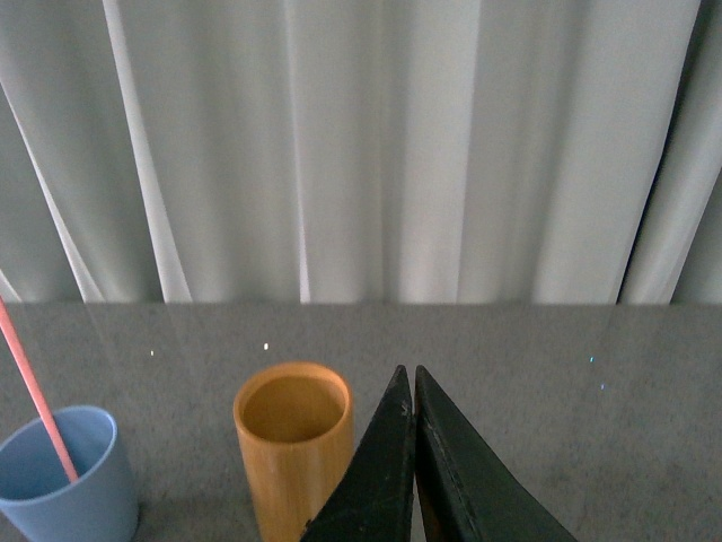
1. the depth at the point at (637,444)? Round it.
17 inches
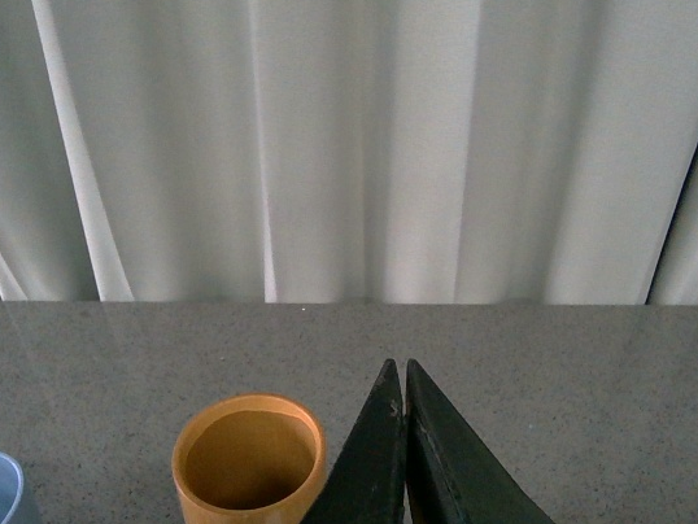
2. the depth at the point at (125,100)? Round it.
19 inches
